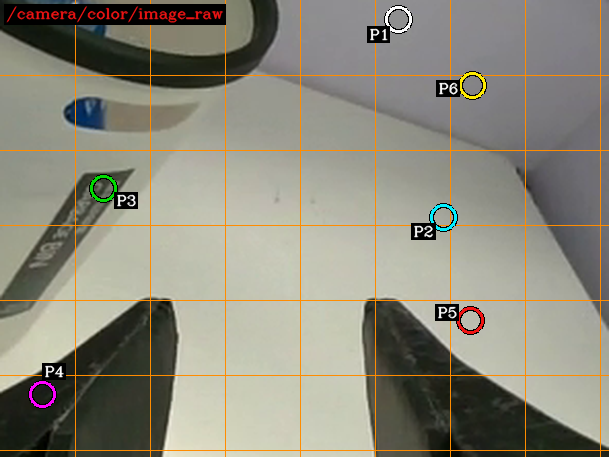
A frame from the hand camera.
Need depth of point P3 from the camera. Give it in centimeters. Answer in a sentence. I'd estimate 34.8 cm.
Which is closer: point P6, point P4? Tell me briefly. Point P4, by the look of it.
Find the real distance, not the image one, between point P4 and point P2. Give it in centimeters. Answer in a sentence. I'd say 77.9 cm.
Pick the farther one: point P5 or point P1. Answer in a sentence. Point P1 is more distant.
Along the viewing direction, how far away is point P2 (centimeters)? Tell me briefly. Somewhere near 85.4 cm.
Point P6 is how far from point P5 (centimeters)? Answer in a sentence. The distance is about 35.3 cm.
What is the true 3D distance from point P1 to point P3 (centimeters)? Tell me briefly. ~59.4 cm
